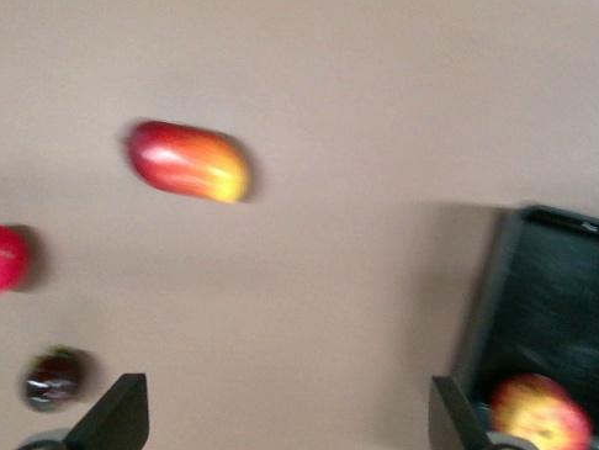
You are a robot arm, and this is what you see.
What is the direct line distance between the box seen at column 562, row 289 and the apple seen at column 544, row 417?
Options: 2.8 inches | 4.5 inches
4.5 inches
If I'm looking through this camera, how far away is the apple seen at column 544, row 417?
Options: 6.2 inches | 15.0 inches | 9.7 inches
15.0 inches
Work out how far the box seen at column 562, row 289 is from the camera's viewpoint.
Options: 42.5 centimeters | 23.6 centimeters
42.5 centimeters
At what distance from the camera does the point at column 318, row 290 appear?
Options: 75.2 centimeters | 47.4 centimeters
47.4 centimeters
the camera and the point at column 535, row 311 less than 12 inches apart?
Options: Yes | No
No
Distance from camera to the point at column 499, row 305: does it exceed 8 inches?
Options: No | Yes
Yes
